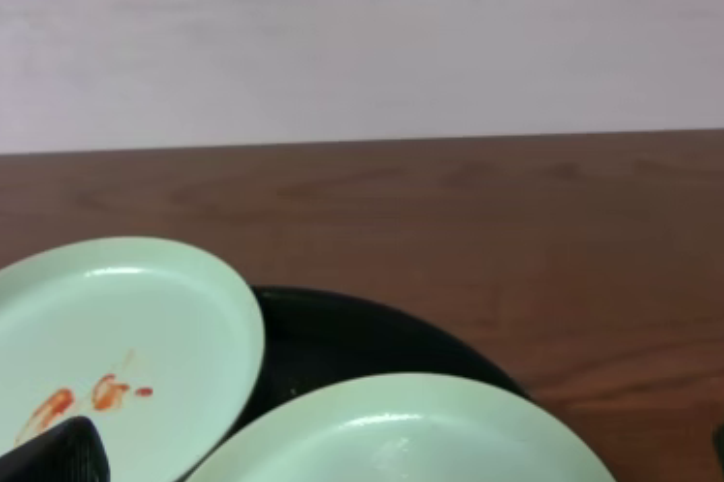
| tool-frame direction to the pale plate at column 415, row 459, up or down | down |
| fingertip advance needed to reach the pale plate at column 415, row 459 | 142 mm |
